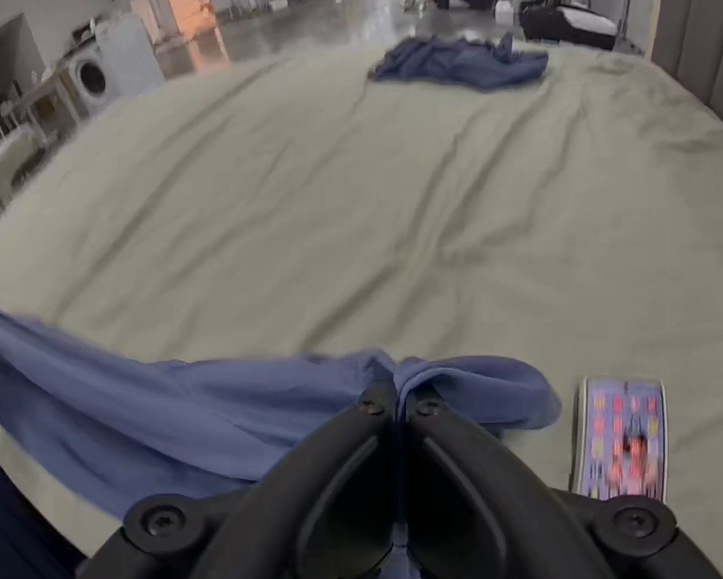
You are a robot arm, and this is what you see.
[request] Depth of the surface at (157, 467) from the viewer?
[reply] 19.2 centimeters
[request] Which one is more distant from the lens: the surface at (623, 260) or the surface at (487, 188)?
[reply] the surface at (487, 188)
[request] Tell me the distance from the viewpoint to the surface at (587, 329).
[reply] 22.7 centimeters
